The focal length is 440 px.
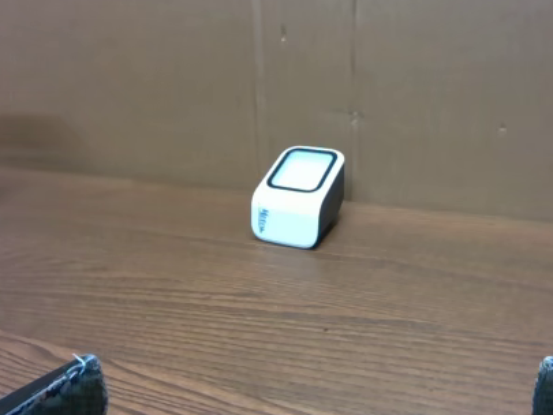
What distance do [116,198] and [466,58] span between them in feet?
1.80

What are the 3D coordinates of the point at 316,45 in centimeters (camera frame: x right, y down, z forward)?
(5.5, -21.8, 60.0)

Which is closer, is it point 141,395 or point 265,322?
point 141,395

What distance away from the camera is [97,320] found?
43.0 centimetres

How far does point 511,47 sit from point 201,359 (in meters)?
0.48

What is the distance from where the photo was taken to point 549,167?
53.0cm

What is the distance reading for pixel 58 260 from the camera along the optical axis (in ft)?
1.80

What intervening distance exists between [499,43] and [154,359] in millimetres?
505

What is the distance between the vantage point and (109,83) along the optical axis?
2.503ft

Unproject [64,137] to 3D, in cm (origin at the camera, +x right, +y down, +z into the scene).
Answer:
(-38.5, -12.8, 84.9)

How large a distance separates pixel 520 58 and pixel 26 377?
0.60 m

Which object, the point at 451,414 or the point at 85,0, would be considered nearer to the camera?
the point at 451,414

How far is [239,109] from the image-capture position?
68.1 cm

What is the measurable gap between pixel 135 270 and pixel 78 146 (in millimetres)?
430

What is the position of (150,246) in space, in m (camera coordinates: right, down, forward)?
(-0.153, 0.048, 0.562)

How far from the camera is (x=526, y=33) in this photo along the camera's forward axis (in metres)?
0.49

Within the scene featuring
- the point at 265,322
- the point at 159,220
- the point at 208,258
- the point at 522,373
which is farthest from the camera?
the point at 159,220

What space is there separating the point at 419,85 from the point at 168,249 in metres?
0.38

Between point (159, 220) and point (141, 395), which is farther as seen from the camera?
point (159, 220)

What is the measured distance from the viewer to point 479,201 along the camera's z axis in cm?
58.1

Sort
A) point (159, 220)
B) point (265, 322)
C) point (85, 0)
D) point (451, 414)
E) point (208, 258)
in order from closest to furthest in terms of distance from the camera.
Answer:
point (451, 414), point (265, 322), point (208, 258), point (159, 220), point (85, 0)

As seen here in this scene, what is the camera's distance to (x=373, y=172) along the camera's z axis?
630 millimetres

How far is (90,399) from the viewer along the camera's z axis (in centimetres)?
9.3
